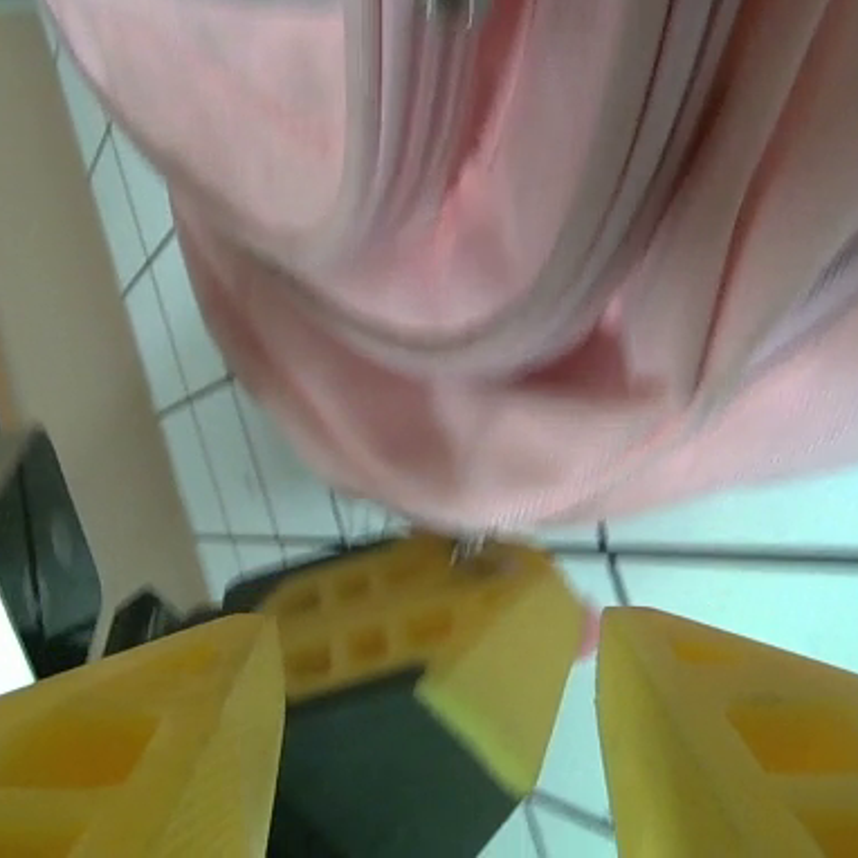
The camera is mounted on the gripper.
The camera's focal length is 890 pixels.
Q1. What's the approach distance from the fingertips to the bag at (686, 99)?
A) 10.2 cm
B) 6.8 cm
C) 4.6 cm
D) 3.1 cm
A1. D)

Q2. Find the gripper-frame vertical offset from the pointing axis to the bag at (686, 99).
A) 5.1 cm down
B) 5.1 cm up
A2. B)

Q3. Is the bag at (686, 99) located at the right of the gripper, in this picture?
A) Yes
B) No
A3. A)

